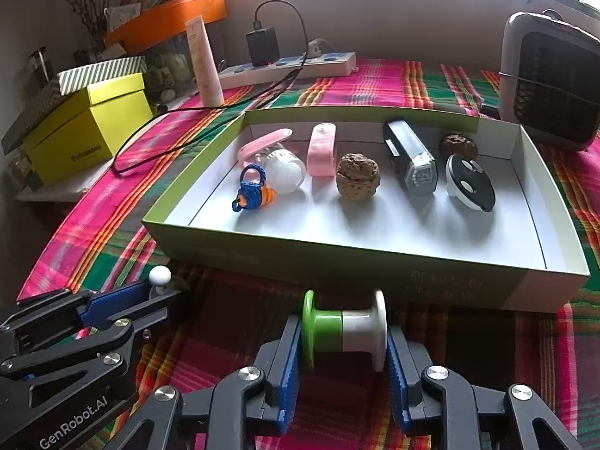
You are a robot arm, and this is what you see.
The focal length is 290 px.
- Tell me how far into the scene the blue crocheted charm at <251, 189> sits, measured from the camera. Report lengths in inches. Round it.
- About 7 in.
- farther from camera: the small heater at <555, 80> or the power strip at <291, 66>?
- The power strip.
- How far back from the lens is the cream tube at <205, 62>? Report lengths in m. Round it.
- About 0.30 m.
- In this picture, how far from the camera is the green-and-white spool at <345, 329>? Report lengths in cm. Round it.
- About 10 cm.
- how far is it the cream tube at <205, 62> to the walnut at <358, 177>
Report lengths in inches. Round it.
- About 13 in.
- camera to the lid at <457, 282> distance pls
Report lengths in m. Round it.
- About 0.11 m.
